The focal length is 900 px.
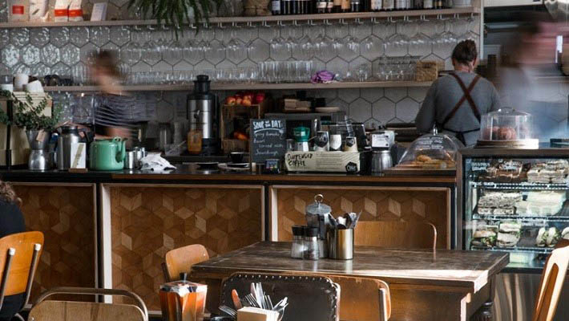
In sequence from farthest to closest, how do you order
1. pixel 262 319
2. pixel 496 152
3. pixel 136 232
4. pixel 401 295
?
pixel 136 232 > pixel 496 152 > pixel 401 295 > pixel 262 319

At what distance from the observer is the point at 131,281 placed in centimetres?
540

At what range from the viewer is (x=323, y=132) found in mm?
5152

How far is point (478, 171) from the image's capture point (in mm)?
4520

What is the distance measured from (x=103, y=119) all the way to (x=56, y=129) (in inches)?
95.4

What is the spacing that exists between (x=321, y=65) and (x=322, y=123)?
7.77 feet

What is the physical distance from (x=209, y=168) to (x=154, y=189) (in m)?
0.48

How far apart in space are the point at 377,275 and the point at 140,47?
5.73 meters

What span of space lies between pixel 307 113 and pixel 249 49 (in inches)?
37.5

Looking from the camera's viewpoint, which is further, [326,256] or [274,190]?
[274,190]

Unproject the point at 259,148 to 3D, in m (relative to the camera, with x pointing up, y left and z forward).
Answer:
(0.07, 0.15, 5.33)

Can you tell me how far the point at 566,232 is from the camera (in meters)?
4.52

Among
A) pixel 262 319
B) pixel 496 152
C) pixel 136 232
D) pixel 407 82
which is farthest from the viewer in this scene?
pixel 407 82

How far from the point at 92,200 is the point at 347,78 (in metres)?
3.01

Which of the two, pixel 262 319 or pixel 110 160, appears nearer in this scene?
pixel 262 319

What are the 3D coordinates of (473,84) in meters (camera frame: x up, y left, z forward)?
(0.52, -1.30, 6.18)

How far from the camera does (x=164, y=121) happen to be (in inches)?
327

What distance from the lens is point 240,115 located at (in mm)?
7652

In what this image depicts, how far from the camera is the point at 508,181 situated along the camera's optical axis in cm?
450

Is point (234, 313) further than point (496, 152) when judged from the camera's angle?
No

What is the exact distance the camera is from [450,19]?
7543 millimetres

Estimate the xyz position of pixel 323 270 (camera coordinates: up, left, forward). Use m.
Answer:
(-0.38, -0.13, 3.10)

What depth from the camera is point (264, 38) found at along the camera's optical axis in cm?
802
